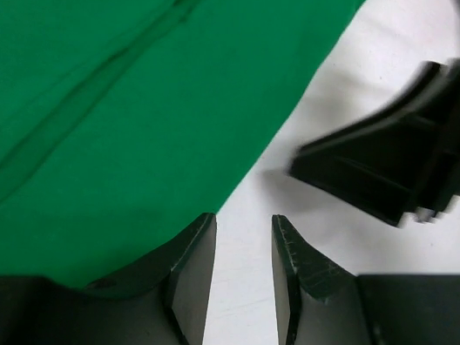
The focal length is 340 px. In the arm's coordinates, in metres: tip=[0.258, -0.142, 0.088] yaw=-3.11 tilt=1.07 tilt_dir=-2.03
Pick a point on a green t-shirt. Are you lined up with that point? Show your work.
Green t-shirt: at (157, 84)
Where the gripper would land, going straight down: (163, 211)
Error right in the picture ~ -0.006 m
Error up in the picture ~ 0.075 m
Picture right, in the arm's axes = (cos(yaw), sin(yaw)) = (cos(-3.11), sin(-3.11)) = (-1.000, -0.032)
Picture up, in the arm's axes = (-sin(yaw), cos(yaw)) = (0.032, -1.000)
Move = error right * picture right + error up * picture up = -0.006 * (-1.000, -0.032) + 0.075 * (0.032, -1.000) = (0.008, -0.075) m
Goal = tip + move = (0.258, -0.142) + (0.008, -0.075) = (0.266, -0.217) m
Length of the move = sqrt(0.008**2 + (-0.075)**2) = 0.075 m
Lined up (within 0.02 m)? 0.075 >= 0.02, so no
